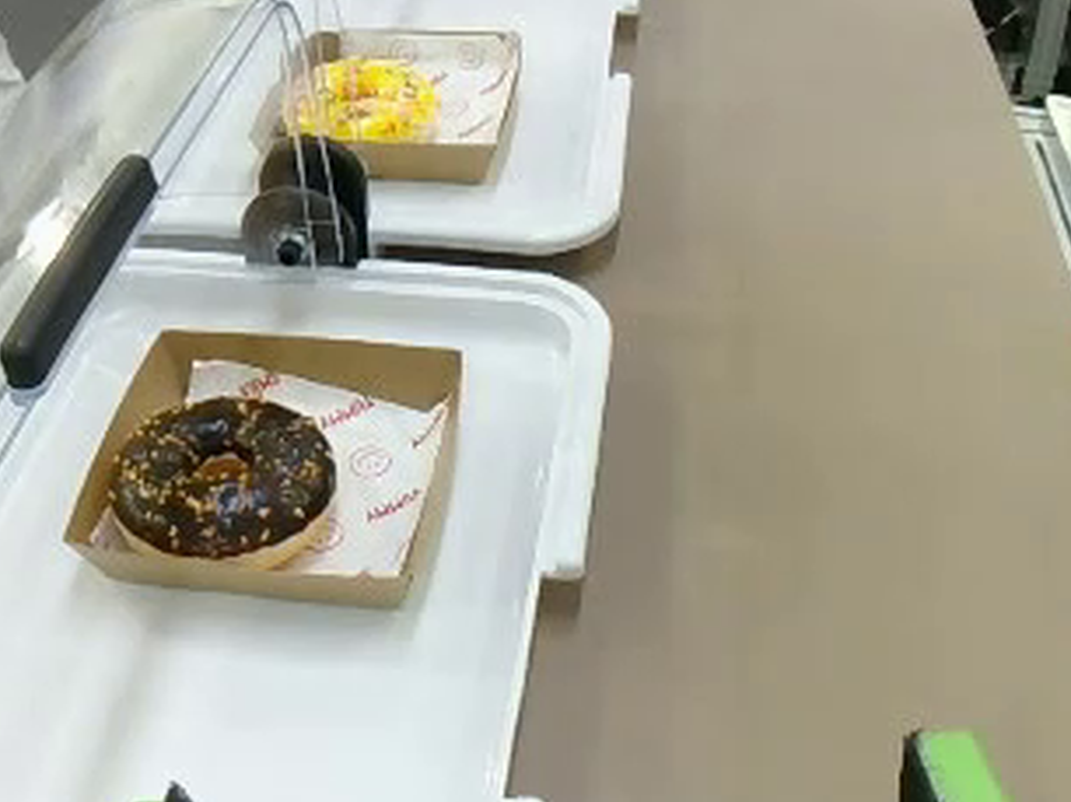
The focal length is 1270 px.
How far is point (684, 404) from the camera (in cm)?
57.3
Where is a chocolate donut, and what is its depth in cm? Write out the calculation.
Location: (218, 481)
Edge pixels: (117, 468), (333, 492)
Apparent size = sqrt((333 - 117)**2 + (492 - 468)**2) = 217 px
Physical size ~ 9.1 cm
Distance = focal length * physical size / apparent size = 1270 * 9.1 / 217 = 53.3 cm
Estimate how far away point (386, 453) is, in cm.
54.5
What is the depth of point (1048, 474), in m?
0.535
